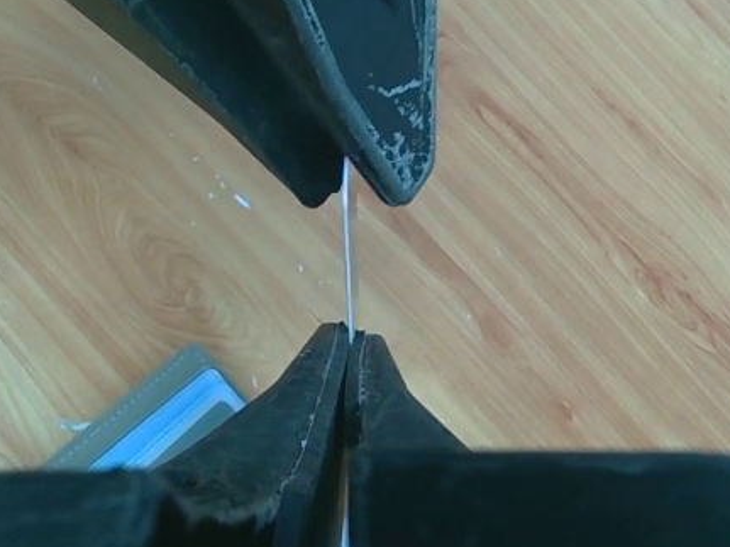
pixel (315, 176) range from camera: 15.9 centimeters
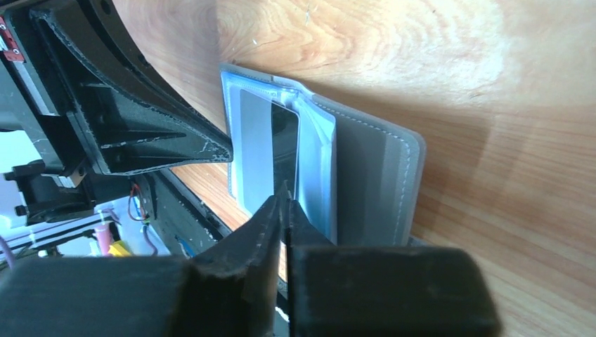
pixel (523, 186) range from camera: 9.4 centimeters
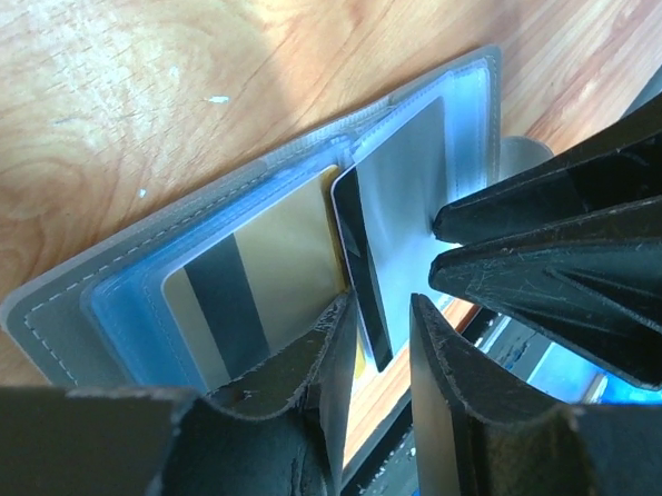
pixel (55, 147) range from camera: 8.7 centimeters
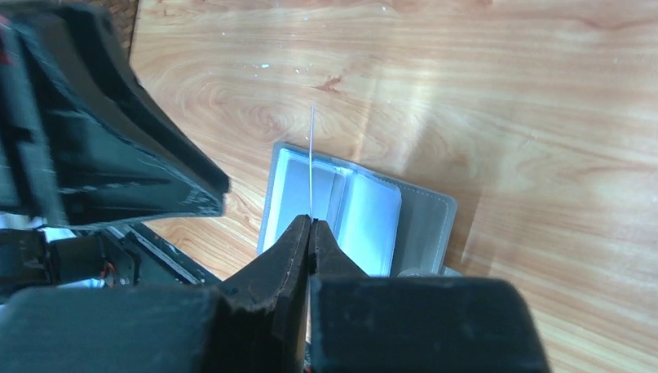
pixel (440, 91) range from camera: 21.2 centimeters
